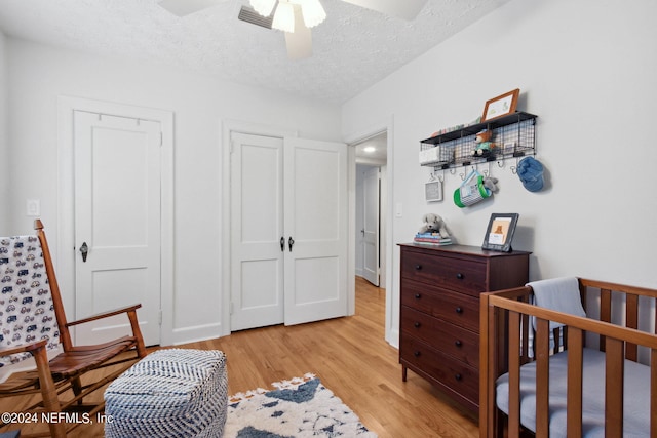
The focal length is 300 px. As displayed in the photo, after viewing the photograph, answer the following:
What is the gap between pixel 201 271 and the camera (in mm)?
2885

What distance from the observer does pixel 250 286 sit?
3.12m

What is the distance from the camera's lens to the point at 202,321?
2.89 meters

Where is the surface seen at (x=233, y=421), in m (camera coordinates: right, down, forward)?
(-0.53, 1.13, 1.69)

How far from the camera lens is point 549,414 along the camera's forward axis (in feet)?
3.55

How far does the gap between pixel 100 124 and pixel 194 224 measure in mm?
1098

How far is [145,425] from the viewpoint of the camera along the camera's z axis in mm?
1276

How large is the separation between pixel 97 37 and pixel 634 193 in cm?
347

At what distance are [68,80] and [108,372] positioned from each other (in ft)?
7.56

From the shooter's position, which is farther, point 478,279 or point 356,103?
point 356,103

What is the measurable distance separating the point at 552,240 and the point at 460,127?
86 cm

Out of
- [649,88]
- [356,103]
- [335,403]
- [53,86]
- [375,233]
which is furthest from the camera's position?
[375,233]

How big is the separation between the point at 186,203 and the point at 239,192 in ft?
1.65

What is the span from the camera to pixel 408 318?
2096mm

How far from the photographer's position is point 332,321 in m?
3.39

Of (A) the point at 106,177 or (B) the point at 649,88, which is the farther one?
(A) the point at 106,177

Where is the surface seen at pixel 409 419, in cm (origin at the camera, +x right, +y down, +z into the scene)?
(46, 114, 173)

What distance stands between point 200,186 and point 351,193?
163 centimetres

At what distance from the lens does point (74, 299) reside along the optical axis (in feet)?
8.02

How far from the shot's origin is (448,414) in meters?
1.77

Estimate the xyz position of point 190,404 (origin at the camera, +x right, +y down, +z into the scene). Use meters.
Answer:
(-0.59, 0.79, 1.29)

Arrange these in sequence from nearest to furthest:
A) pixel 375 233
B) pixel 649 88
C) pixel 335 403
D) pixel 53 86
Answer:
pixel 649 88 → pixel 335 403 → pixel 53 86 → pixel 375 233

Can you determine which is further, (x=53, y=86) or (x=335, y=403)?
(x=53, y=86)
